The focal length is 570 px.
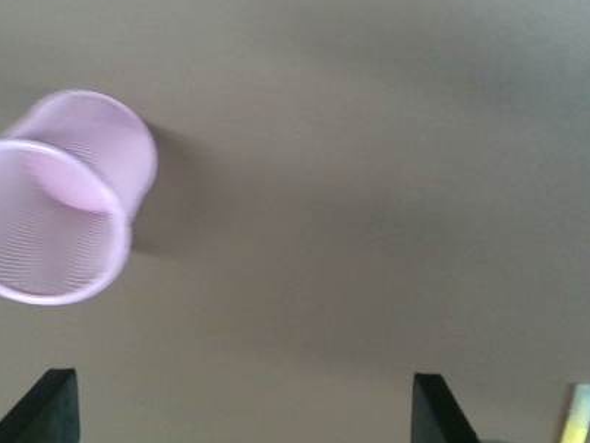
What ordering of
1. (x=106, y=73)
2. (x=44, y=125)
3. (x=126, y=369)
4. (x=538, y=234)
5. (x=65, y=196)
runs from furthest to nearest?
(x=126, y=369)
(x=538, y=234)
(x=65, y=196)
(x=106, y=73)
(x=44, y=125)

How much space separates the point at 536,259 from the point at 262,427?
0.25 metres

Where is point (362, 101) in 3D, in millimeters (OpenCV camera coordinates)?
(41, -73, 341)

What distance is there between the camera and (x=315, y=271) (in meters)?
0.40

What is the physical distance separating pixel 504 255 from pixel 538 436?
0.19m

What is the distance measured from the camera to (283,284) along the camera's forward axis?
40.1 cm

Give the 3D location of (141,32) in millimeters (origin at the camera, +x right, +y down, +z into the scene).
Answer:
(-88, -108, 316)

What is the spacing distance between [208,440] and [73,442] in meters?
0.34

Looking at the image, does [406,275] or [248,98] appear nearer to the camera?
[248,98]

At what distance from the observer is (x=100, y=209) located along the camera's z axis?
36.1cm

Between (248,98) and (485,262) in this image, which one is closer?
(248,98)

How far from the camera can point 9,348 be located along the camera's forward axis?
0.42 metres

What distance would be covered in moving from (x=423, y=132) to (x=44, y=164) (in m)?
0.23

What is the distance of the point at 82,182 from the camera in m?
0.35

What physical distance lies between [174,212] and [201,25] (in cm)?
12.2

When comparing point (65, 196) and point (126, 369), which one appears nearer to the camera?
point (65, 196)

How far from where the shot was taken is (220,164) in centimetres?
35.6

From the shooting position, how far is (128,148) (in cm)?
31.4

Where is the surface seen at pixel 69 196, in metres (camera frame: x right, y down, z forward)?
(-0.144, -0.016, 0.357)

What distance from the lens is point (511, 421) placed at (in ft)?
1.56

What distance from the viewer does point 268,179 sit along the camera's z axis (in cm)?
36.2

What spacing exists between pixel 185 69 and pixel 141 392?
0.841 ft

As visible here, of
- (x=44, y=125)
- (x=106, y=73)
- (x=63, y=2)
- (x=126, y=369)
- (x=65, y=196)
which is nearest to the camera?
(x=44, y=125)
